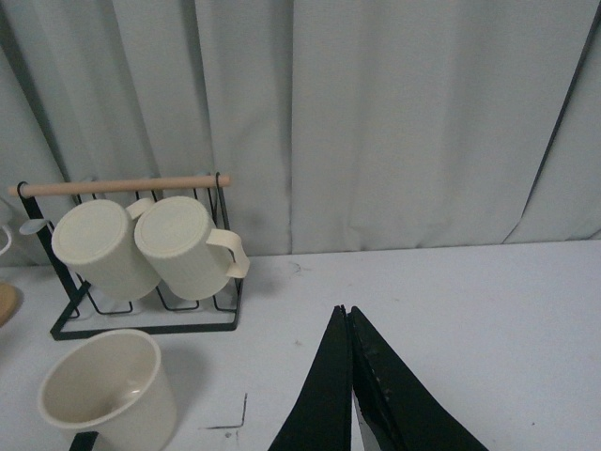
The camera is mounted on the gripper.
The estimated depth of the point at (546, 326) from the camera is 45 cm.
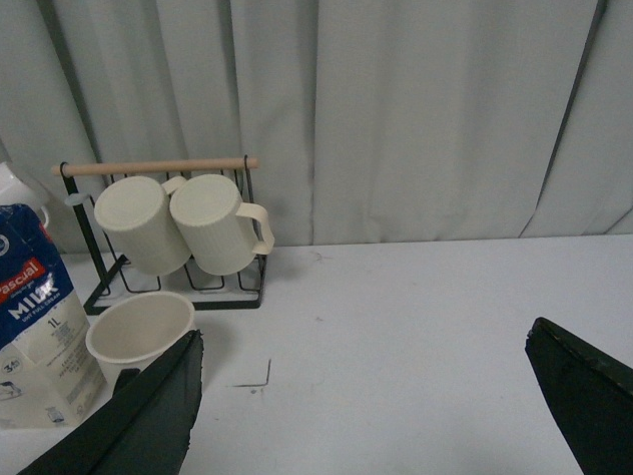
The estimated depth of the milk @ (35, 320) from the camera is 31 cm.
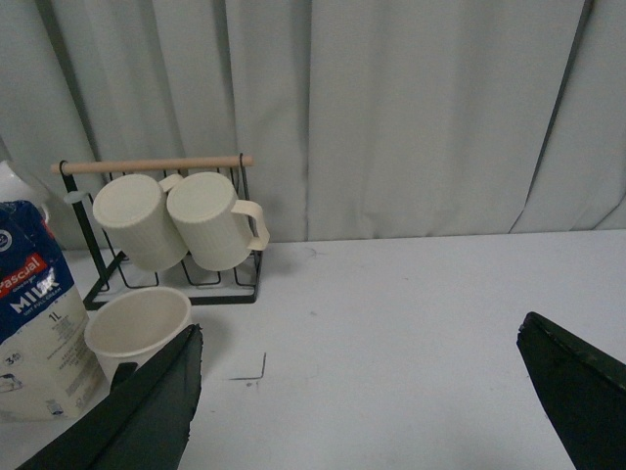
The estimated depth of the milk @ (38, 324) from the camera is 32 cm.
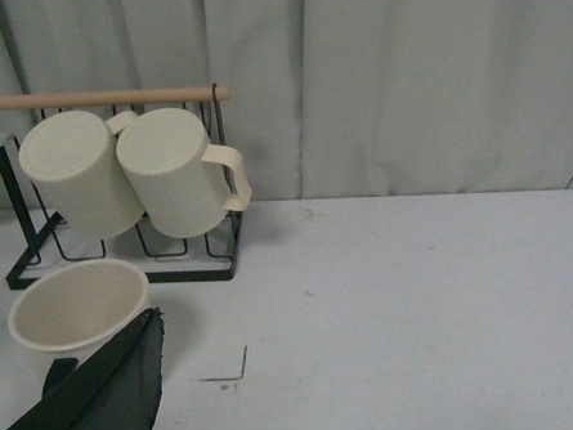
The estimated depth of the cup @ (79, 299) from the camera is 42 cm.
